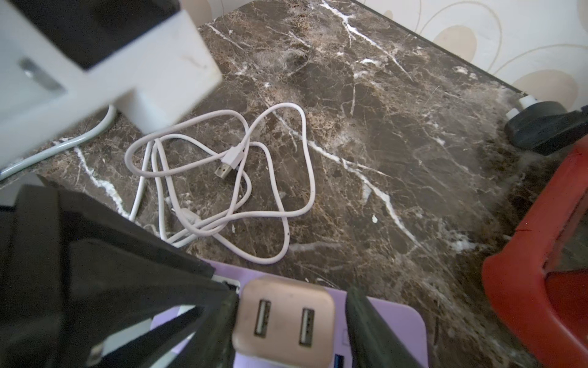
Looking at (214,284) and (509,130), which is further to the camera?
(509,130)

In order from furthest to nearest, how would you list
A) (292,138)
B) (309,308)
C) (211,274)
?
(292,138) > (211,274) > (309,308)

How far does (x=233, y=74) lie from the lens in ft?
0.866

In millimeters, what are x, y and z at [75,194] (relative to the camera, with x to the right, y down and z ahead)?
(-88, 4, 83)

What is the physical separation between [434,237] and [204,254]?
18.8 cm

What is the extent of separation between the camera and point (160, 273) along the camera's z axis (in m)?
0.079

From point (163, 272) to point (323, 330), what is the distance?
0.218 ft

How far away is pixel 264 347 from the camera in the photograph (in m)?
0.079

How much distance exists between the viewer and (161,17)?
0.054 metres

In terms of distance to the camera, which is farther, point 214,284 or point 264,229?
point 264,229

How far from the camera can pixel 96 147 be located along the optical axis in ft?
0.737

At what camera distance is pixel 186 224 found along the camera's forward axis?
0.495 ft

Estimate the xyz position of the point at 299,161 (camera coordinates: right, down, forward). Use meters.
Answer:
(0.006, -0.019, 0.203)

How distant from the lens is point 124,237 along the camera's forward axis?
0.288 ft

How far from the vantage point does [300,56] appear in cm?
27.2

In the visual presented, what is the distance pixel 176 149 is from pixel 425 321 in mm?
260

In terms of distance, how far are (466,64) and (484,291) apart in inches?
9.58
